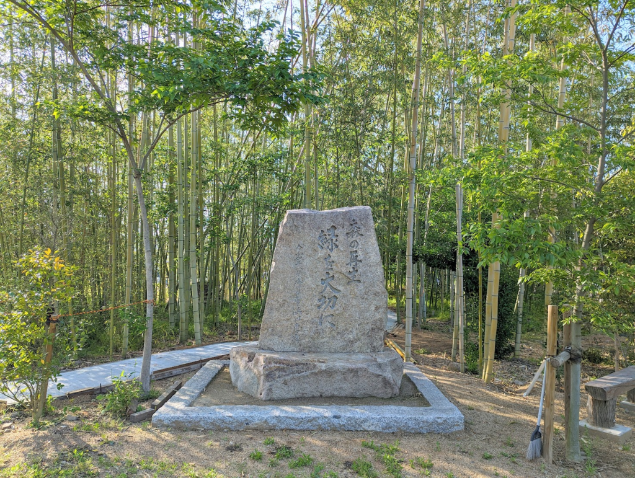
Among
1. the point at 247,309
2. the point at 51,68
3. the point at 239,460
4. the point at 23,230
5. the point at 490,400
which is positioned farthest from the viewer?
the point at 247,309

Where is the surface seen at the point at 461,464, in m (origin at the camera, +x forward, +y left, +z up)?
(2.83, -0.96, -1.50)

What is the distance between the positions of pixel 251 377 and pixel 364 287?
4.45 ft

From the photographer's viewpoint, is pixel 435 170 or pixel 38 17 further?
pixel 435 170

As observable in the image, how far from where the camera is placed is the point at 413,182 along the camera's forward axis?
4.88 m

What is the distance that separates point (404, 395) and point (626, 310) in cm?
268

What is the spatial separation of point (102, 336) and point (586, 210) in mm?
6055

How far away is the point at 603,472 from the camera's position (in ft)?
9.30

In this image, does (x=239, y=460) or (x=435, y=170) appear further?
(x=435, y=170)

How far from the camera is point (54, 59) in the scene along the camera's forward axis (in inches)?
196

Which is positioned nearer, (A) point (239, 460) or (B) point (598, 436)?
(A) point (239, 460)

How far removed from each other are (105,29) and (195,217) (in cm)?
277

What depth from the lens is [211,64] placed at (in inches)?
122

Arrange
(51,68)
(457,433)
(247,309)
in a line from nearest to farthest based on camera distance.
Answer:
1. (457,433)
2. (51,68)
3. (247,309)

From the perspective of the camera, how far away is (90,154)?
17.9ft

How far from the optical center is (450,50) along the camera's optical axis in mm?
6664

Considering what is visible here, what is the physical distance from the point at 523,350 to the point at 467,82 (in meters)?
4.54

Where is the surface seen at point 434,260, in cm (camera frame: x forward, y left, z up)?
(703, -193, -35)

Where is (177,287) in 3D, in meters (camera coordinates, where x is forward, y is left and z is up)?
(7.92, 2.61, -0.90)

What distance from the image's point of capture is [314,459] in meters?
2.83

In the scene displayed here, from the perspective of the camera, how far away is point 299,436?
317 centimetres

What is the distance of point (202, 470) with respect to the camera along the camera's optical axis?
2686 millimetres

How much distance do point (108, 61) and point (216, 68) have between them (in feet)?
3.47
